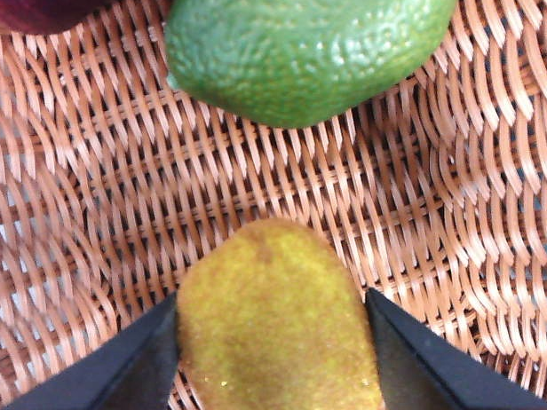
Query: Quick one: depth of the green fruit at pixel (305, 43)?
Result: around 10.1 centimetres
Query: Report the depth difference of the point at (160, 242) with respect to the golden oval fruit at pixel (274, 327).
Result: around 5.9 centimetres
Query: How far is the green fruit at pixel (305, 43) from the golden oval fruit at pixel (274, 327)?
Result: around 7.2 centimetres
Query: depth of the point at (366, 279)
Result: around 15.4 centimetres
Query: I'd like to know the distance between the point at (160, 242) and the point at (407, 144).
Result: around 10.1 centimetres
Query: What's the z-distance of the point at (89, 338) from the camera?
Result: around 15.0 centimetres
Query: camera to the point at (407, 144) distance pls
Result: around 14.7 centimetres
Query: the depth at the point at (455, 310)?
Result: around 15.2 centimetres
